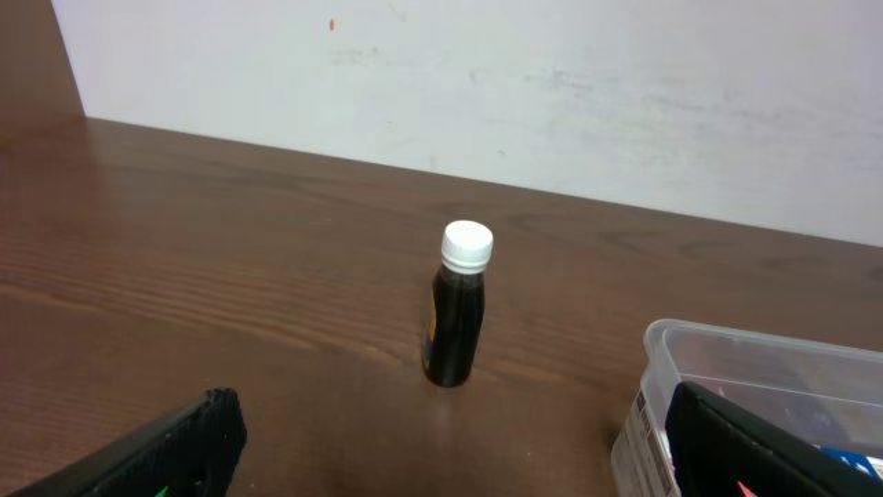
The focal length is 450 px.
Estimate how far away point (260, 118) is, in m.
0.609
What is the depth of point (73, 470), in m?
0.061
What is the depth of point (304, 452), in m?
0.256
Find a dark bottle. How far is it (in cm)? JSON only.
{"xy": [467, 242], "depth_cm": 26.0}
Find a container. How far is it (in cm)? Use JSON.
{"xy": [807, 384], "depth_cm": 24.8}
